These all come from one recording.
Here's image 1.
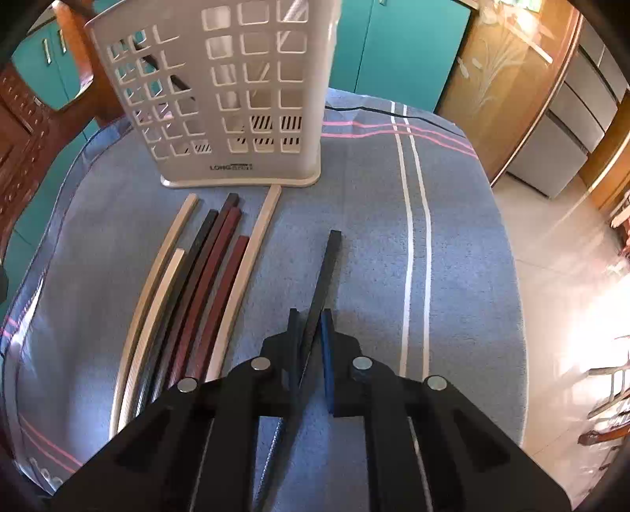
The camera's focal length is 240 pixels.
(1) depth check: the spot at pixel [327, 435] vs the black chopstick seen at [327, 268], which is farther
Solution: the black chopstick seen at [327, 268]
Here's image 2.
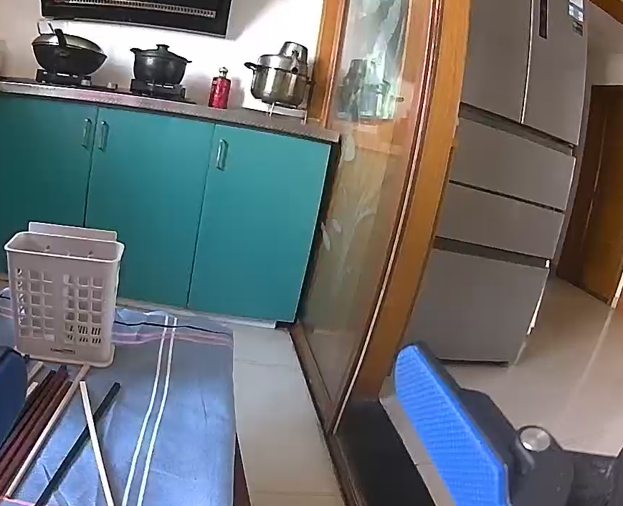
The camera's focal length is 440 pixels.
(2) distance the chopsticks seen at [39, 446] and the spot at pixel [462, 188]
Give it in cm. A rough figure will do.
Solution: 154 cm
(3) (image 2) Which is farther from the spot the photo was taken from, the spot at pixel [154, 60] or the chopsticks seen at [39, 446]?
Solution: the spot at pixel [154, 60]
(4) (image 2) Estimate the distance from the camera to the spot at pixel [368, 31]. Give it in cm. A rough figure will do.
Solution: 142 cm
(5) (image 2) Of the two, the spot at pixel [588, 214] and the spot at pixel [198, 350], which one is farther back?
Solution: the spot at pixel [588, 214]
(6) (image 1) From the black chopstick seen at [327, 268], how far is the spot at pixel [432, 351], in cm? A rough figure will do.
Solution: 8 cm
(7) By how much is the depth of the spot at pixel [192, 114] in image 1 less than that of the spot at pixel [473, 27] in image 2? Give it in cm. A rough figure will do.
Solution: 129 cm
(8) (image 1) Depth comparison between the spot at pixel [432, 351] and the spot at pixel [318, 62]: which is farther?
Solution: the spot at pixel [432, 351]
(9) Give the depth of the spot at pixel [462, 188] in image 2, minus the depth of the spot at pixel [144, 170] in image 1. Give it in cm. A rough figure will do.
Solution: 140 cm
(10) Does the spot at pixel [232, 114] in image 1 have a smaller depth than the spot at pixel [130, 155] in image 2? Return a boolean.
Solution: true
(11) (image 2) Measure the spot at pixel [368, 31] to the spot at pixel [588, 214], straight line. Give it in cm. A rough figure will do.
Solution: 324 cm
